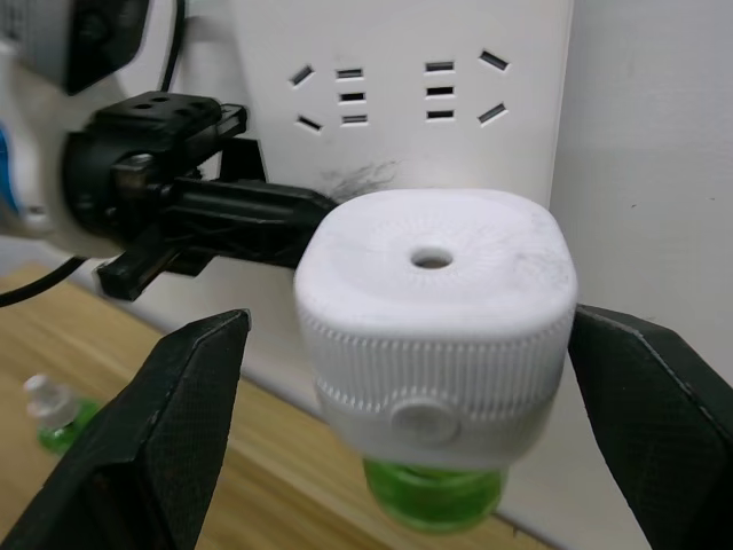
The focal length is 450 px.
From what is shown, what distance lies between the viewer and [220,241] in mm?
138

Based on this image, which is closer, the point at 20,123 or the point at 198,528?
the point at 198,528

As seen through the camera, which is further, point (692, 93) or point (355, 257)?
point (692, 93)

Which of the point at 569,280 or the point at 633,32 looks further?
the point at 633,32

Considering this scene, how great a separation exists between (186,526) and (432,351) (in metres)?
0.05

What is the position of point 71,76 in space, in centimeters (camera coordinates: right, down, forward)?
(-8.1, -5.5, 12.2)

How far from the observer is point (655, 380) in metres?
0.07

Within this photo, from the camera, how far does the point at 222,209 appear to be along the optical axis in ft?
0.43

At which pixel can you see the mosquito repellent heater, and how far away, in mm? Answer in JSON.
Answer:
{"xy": [439, 321], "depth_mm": 75}

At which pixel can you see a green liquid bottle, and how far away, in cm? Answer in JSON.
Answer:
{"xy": [434, 500], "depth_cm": 11.5}

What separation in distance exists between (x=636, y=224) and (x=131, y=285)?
17.0 cm

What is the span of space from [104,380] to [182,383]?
13.98 inches

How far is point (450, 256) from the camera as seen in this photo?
0.299ft

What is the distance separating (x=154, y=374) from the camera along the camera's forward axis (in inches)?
2.75

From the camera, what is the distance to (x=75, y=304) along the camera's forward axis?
432 millimetres

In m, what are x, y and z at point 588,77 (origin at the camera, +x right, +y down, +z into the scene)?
(0.070, -0.063, 0.140)

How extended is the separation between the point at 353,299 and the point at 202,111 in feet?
0.35

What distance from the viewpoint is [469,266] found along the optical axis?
0.09 meters

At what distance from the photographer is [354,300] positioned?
0.08 meters
